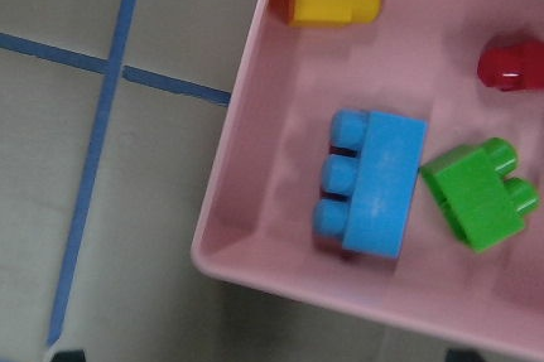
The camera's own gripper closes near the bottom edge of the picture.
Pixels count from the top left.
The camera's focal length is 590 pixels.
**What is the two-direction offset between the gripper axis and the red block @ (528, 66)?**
Right by 18.5cm, up by 8.7cm.

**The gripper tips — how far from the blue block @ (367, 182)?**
24.7cm.

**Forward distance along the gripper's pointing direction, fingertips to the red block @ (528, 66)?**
23.7cm.

